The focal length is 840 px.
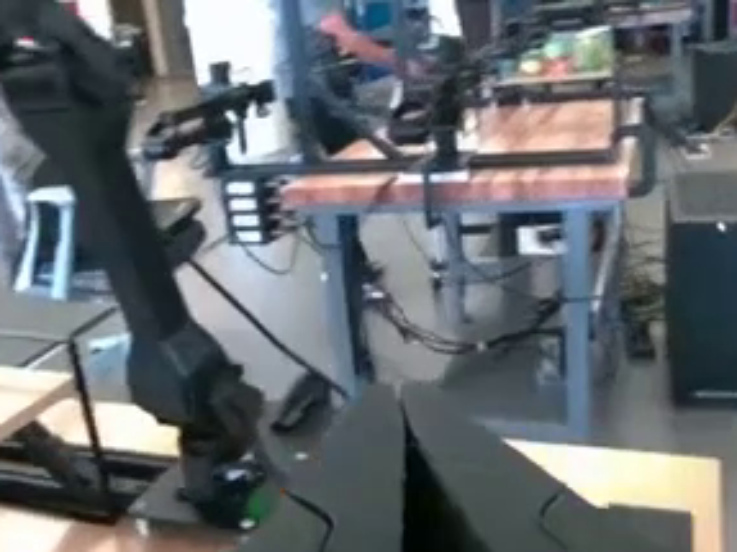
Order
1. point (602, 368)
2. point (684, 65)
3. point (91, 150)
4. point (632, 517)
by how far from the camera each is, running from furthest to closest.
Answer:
point (684, 65) > point (602, 368) > point (632, 517) > point (91, 150)

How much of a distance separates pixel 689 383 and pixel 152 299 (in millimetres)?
2206

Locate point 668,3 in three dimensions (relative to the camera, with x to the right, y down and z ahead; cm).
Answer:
(177.7, -162.0, 505.3)

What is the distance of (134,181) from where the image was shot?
59.7cm

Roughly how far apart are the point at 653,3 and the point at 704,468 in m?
4.874

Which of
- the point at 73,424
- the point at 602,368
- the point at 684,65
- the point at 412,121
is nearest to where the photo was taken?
the point at 73,424

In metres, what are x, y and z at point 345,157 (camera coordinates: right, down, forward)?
(-0.061, -0.288, 2.040)

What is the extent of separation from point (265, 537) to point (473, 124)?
83.00 inches

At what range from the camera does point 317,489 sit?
0.243ft

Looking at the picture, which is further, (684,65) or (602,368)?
(684,65)

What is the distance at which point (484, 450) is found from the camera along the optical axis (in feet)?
0.275

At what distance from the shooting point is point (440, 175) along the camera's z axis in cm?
186.4

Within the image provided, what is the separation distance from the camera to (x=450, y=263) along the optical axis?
3019mm

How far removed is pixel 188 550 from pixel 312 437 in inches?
6.93

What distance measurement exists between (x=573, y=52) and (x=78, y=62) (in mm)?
1944

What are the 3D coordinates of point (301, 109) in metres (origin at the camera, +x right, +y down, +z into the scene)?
(-0.166, -0.405, 2.021)

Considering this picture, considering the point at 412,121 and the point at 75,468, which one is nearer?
the point at 75,468

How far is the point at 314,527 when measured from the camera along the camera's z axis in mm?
66

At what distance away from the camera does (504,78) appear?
2293 millimetres

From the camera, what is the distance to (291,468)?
2.424 feet

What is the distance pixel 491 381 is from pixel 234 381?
1.781 metres

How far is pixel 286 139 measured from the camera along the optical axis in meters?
2.091

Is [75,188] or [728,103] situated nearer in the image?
[75,188]
